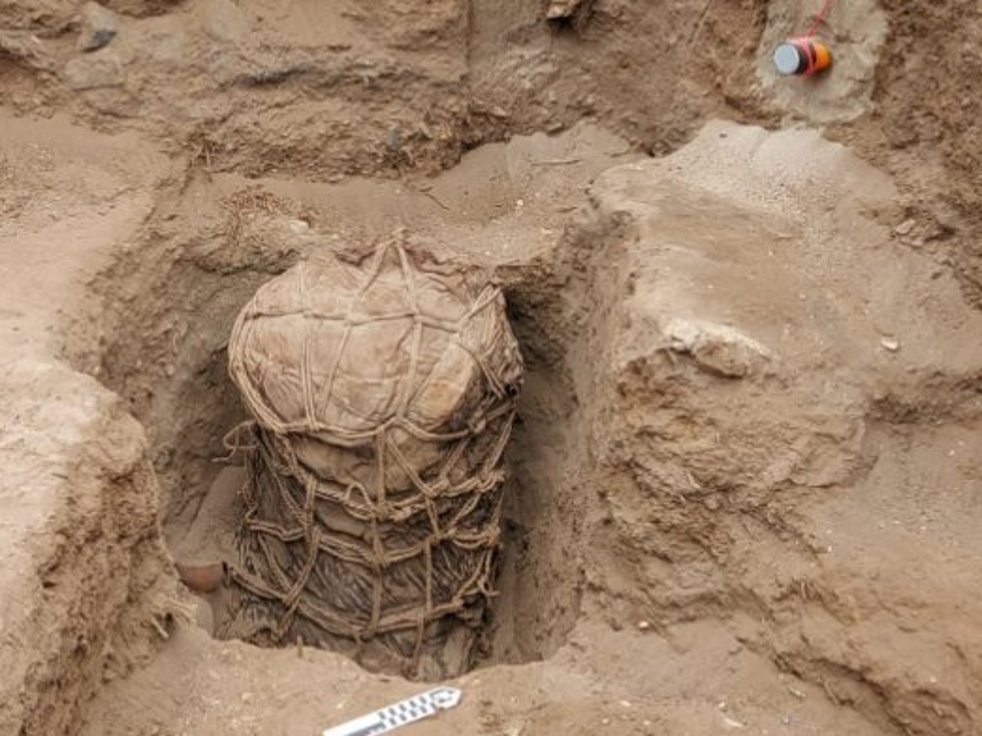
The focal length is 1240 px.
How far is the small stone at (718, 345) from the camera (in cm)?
300.4
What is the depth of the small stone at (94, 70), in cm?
422.7
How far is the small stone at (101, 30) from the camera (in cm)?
421.1
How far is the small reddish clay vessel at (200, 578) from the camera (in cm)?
389.3
